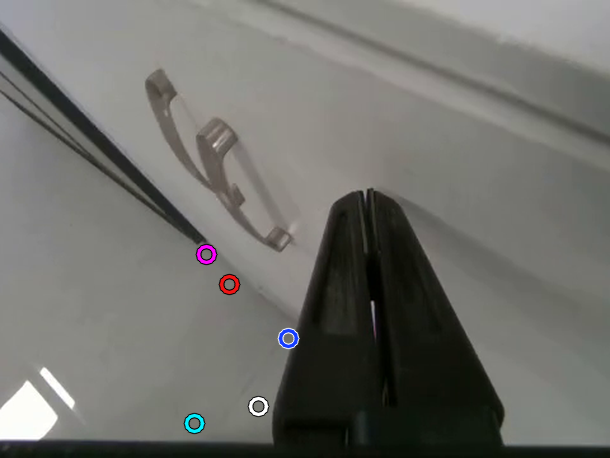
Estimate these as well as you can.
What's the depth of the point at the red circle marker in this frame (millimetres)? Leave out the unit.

877

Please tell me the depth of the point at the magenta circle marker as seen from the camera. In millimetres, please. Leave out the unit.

924

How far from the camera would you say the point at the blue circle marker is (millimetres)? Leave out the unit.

801

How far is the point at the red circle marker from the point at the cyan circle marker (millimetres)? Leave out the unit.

266

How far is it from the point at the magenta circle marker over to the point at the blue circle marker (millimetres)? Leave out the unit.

269

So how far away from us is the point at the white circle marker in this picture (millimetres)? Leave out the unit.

767

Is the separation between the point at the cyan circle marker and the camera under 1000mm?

Yep

